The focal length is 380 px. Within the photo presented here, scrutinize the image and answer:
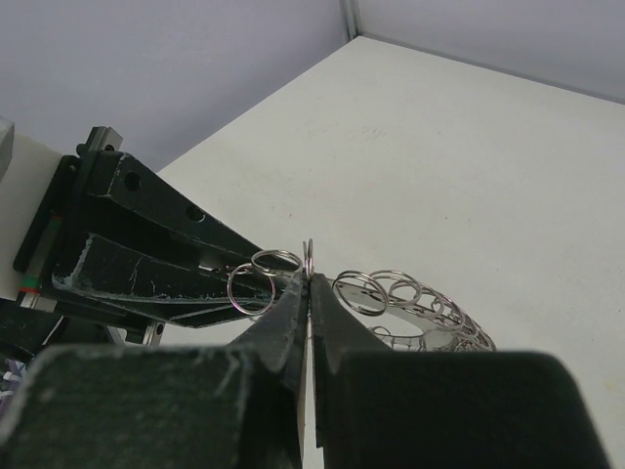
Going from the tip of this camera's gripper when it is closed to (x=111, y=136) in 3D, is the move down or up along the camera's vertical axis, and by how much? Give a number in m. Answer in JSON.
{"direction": "up", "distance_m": 0.062}

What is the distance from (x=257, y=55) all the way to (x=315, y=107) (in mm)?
188

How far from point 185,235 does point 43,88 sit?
0.579 meters

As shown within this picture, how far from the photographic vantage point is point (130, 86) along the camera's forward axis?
2.113 ft

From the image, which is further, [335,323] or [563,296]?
[563,296]

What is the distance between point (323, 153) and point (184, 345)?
349mm

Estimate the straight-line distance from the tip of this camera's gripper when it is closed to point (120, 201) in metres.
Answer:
0.081

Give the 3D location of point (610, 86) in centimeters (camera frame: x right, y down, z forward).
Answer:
(42.3, -21.5, 53.6)

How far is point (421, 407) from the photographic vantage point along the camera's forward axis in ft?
0.102

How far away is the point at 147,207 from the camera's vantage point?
0.158m

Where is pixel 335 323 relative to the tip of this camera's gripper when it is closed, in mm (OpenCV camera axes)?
(7, 4, -55)

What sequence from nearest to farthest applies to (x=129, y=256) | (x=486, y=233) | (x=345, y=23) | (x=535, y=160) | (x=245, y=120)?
(x=129, y=256) < (x=486, y=233) < (x=535, y=160) < (x=245, y=120) < (x=345, y=23)

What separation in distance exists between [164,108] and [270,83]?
0.771 feet

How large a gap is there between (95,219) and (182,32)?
2.054ft

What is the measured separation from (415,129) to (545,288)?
1.017 feet

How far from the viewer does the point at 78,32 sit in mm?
563

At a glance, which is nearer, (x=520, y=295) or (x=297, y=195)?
(x=520, y=295)

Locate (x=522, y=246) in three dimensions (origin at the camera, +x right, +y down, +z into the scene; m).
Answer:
(0.235, 0.011, 0.424)

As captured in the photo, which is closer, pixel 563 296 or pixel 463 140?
pixel 563 296

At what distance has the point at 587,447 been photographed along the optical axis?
0.029 meters

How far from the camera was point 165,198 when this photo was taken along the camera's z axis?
0.165 m

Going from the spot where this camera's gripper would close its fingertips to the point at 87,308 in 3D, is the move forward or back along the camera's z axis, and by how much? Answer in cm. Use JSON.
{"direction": "forward", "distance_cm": 2.1}

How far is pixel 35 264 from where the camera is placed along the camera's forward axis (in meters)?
0.143

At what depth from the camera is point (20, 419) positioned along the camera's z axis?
0.100 feet

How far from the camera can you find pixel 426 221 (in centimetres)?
47.8

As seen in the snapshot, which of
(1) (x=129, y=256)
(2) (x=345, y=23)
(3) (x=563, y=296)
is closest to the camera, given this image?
(1) (x=129, y=256)

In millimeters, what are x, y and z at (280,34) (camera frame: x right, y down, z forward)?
(-68, -413, 770)
